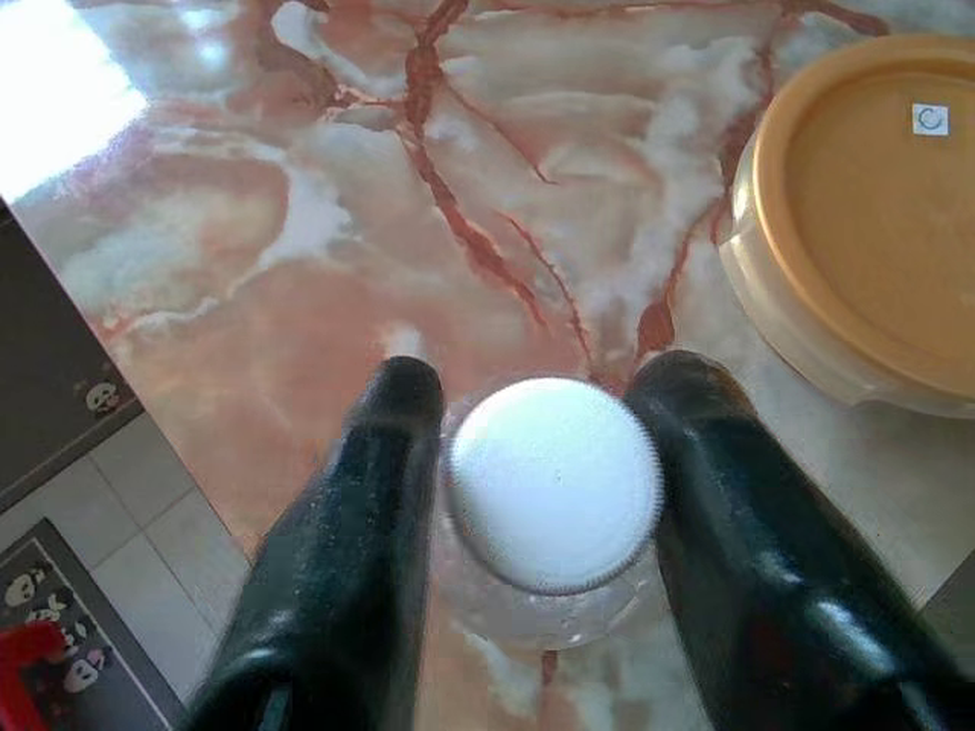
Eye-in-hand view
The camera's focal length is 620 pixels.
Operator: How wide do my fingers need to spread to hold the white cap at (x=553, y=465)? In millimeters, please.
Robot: 28
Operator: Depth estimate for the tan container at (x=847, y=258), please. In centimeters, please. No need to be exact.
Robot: 18
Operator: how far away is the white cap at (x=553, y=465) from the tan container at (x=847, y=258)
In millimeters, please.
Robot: 147
